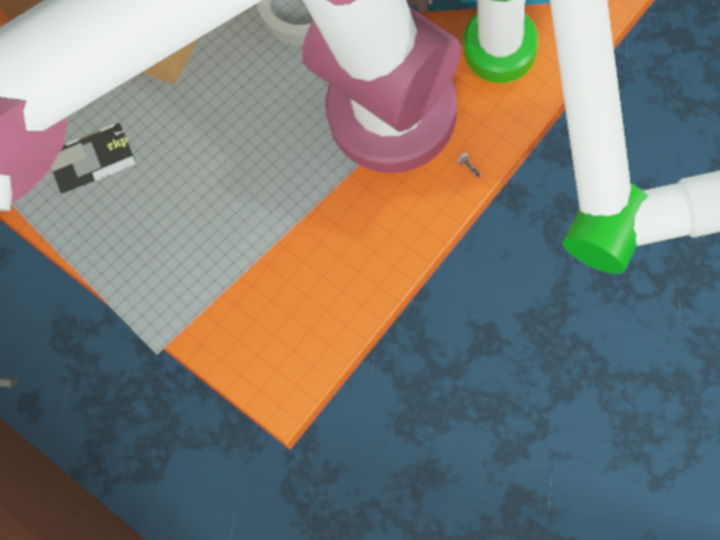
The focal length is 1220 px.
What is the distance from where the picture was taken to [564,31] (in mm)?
1012

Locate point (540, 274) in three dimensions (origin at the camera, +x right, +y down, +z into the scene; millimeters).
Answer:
(320, 8, 2147)

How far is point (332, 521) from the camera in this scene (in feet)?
6.74

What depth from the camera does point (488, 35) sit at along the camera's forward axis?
1.26 metres

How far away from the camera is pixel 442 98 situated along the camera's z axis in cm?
128.6

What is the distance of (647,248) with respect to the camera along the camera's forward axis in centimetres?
214.1

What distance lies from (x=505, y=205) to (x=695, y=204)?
1132 mm

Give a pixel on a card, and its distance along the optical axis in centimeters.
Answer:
(92, 158), 134.4 centimeters

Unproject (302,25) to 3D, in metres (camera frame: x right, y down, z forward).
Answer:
(-0.062, -0.267, 1.342)

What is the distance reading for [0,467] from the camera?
163.3 centimetres

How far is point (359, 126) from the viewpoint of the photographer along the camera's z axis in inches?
50.63

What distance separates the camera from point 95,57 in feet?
3.02
